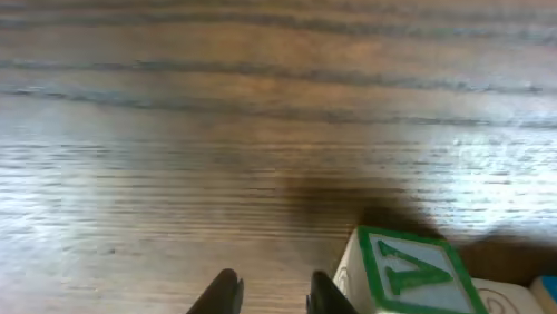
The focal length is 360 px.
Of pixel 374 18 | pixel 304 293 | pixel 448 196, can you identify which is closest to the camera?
pixel 374 18

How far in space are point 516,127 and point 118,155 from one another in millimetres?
104

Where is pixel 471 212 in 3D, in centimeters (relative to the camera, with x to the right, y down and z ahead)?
(5.5, 1.6, 10.4)

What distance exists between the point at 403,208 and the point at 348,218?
0.016 meters

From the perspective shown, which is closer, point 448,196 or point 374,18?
point 374,18

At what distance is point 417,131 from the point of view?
0.303 feet

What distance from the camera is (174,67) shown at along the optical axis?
0.282 feet

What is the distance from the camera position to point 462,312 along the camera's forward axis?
86mm

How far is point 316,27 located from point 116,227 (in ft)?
0.273

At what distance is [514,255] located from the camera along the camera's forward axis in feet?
0.365

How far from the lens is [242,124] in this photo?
93 mm

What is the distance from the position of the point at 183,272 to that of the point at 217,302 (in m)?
0.050

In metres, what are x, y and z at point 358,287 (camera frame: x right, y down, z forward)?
(0.021, 0.034, 0.094)

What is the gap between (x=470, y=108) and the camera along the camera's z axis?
8.9 centimetres

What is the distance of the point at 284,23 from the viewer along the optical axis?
81 millimetres

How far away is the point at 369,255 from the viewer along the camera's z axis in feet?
0.316

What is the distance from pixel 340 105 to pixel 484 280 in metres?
0.077

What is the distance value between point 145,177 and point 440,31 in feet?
0.274

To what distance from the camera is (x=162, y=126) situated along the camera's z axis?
0.307 ft

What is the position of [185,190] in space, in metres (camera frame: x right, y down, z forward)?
(-0.027, 0.010, 0.103)

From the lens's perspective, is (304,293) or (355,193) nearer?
(355,193)

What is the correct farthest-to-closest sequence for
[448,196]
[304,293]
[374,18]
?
[304,293], [448,196], [374,18]
